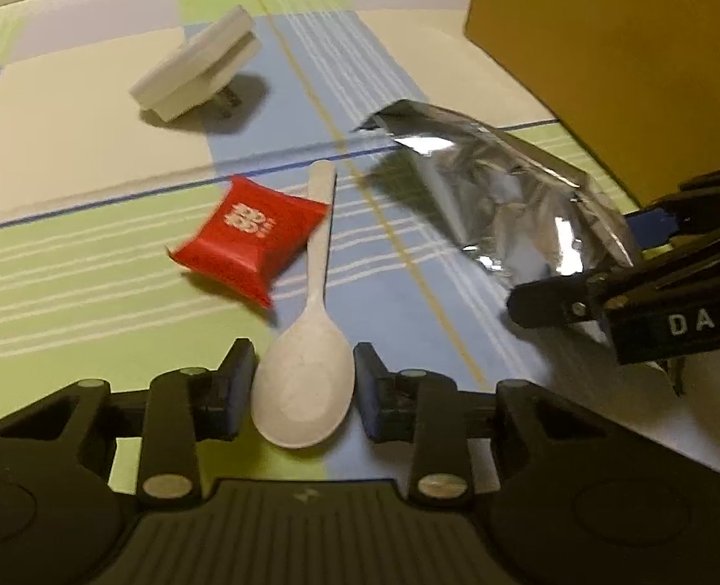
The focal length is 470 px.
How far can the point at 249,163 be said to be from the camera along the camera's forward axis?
23.0 cm

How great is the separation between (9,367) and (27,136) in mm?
149

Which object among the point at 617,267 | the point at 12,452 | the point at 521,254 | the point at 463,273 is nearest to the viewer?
the point at 12,452

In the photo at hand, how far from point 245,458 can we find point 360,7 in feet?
1.213

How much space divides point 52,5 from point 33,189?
10.21 inches

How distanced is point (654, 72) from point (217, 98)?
0.862ft

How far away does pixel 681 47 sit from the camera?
0.627 feet

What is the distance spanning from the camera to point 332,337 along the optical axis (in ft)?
0.547

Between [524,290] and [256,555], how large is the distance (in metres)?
0.152

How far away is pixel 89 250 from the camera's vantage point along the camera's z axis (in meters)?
0.184

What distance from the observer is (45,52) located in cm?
26.1

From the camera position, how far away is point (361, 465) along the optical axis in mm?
156

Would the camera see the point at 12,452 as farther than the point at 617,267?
No

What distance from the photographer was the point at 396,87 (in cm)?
29.1

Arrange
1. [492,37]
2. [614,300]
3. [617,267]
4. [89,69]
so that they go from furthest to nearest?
[492,37]
[89,69]
[617,267]
[614,300]

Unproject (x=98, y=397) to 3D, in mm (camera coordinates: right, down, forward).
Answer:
(-53, 23, 85)

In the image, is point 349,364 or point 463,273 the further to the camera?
point 463,273

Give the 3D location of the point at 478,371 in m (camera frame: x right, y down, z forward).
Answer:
(0.049, 0.033, 0.186)

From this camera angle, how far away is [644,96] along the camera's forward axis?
0.759 ft

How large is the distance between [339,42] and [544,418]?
313mm

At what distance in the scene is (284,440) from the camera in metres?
0.150

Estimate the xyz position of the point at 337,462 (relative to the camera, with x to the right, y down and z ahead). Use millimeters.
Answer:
(-7, 59, 155)

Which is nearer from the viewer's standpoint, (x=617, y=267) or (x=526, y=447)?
(x=526, y=447)
